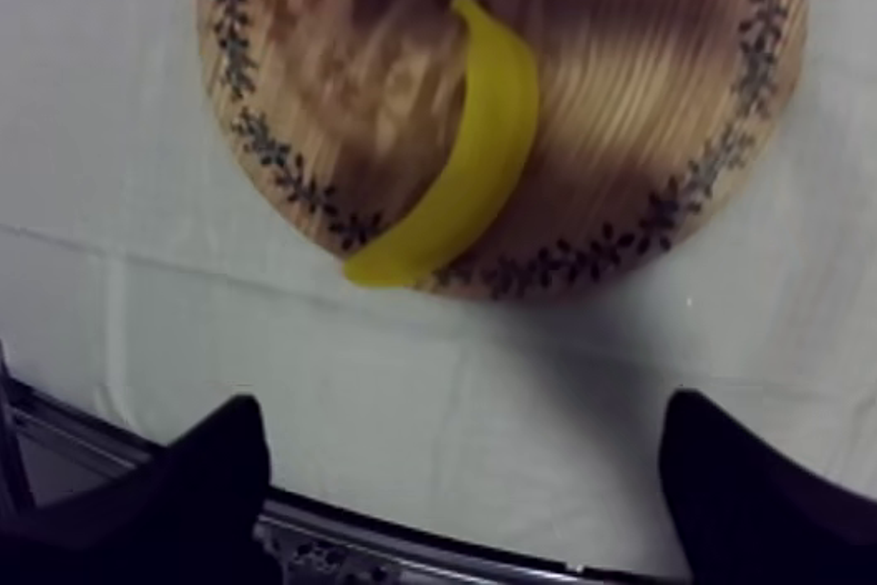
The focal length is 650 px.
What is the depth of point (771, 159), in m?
0.289
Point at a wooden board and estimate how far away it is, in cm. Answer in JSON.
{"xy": [665, 38], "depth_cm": 27.8}
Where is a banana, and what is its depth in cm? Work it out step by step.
Position in the image: (461, 204)
Edge pixels: (406, 285), (510, 30)
Size in the image = √((510 − 406)² + (285 − 30)²) = 275 px
Physical size ≈ 12.7 cm
Distance from the camera = focal length × physical size / size in the image = 650 × 12.7 / 275 = 30.0 cm
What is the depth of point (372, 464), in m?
0.369
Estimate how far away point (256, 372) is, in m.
0.365
